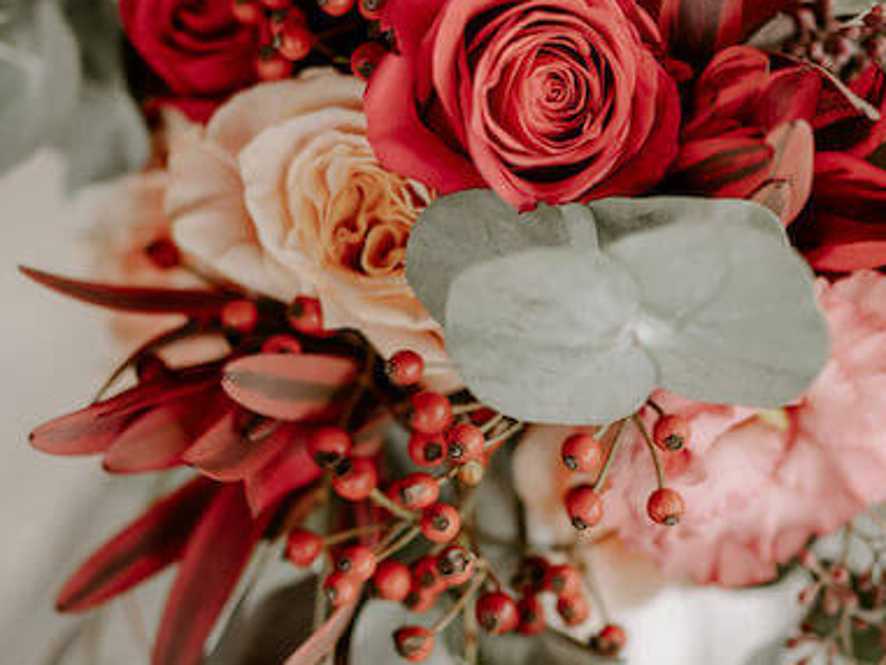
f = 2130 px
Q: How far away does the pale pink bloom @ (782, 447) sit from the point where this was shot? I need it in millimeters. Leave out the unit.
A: 432
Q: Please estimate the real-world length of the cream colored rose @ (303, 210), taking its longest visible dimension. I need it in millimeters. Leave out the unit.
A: 73
